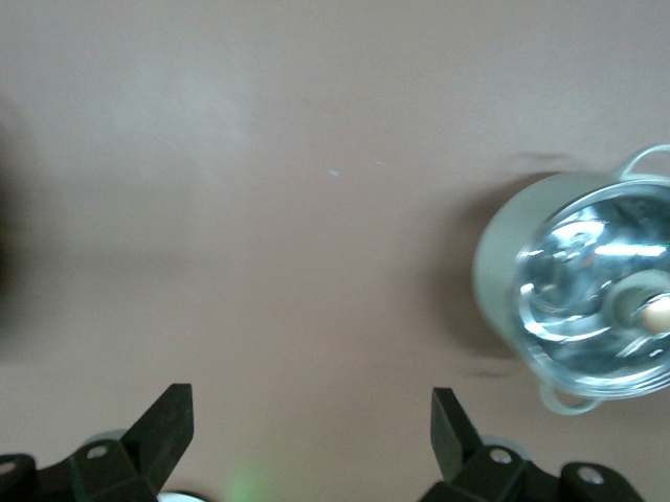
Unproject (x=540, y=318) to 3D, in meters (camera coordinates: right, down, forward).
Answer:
(0.225, 0.070, 0.448)

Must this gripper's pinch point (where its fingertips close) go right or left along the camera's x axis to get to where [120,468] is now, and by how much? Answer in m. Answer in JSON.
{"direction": "left", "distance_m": 0.042}

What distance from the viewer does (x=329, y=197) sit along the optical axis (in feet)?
1.772

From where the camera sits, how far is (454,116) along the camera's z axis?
1.669 ft

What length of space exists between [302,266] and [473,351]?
27.7 centimetres

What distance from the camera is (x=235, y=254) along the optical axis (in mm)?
564

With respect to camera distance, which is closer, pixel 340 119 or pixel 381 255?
pixel 340 119

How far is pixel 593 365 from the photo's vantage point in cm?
43.9

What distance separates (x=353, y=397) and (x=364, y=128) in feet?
1.283

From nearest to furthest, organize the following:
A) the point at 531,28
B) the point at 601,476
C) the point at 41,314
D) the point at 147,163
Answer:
the point at 601,476, the point at 531,28, the point at 147,163, the point at 41,314

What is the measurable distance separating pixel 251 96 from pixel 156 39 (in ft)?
0.443

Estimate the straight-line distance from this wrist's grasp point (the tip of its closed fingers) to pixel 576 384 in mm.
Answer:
384

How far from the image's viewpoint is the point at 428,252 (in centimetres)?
55.2

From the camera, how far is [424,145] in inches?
20.43

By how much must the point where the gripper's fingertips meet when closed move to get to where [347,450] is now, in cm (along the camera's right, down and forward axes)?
(2.4, 24.5, 47.3)

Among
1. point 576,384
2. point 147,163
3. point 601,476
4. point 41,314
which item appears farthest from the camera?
point 41,314

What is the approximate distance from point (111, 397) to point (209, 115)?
0.461 meters

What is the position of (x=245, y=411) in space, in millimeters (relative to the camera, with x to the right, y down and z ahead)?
(-144, 242, 627)

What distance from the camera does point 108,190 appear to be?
0.549m

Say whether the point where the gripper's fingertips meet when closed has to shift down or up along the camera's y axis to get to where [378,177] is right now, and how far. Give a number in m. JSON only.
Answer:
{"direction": "up", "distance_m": 0.165}

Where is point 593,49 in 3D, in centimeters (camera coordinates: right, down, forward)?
(30.7, -24.8, 48.4)

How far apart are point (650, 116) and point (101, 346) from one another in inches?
32.13

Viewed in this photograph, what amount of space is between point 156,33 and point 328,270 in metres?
0.369

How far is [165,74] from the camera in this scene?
509mm

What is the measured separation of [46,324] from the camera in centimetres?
60.4

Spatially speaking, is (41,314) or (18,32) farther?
(41,314)

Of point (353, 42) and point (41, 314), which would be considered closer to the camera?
point (353, 42)
